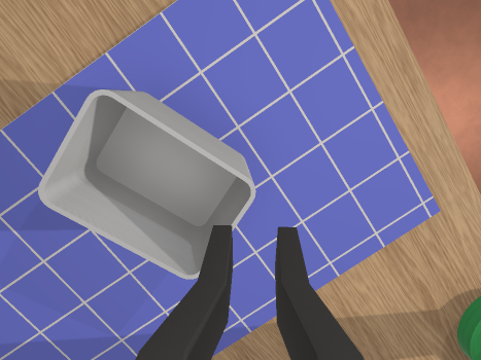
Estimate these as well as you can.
**Question:** State whether pixel [441, 322] appears left or right of the gripper.
**Answer:** right

**Question:** Please estimate how far the bin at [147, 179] lies ahead of the gripper tips along its pointing axis. (Unit: metres)
**Answer:** 0.134 m

**Question:** Measured only along the gripper's pointing direction, how far away from the fingertips is pixel [27, 160] in metres?
**Answer:** 0.133 m

**Question:** What's the along-axis gap between the gripper tips and pixel [441, 322] in metres?
**Answer:** 0.113 m

